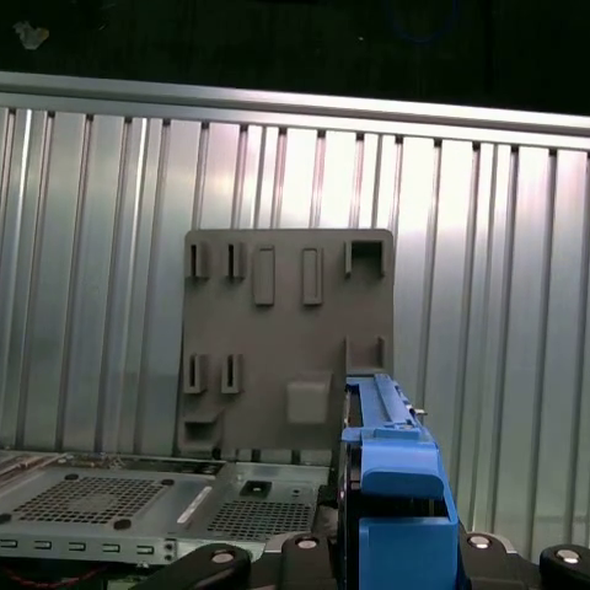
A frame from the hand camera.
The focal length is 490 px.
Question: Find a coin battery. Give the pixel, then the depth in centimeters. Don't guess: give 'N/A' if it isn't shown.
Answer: N/A

